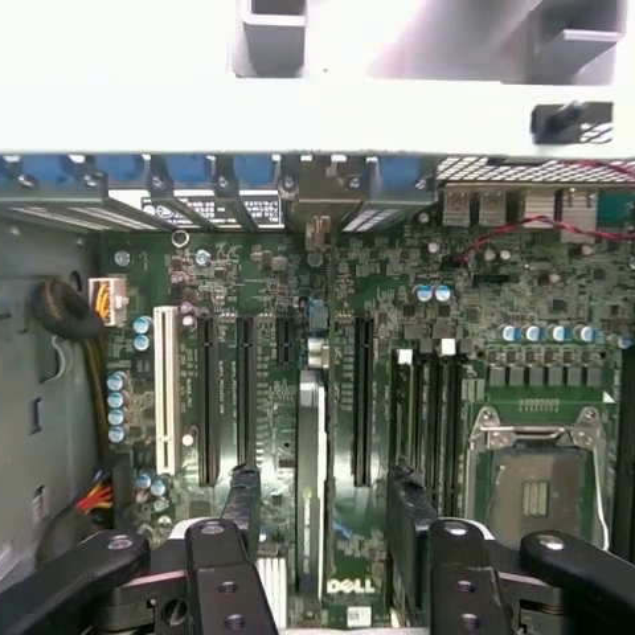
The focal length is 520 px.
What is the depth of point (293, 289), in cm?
27.2
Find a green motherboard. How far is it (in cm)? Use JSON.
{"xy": [471, 369], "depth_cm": 27.6}
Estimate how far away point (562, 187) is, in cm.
23.9
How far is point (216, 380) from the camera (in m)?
0.27
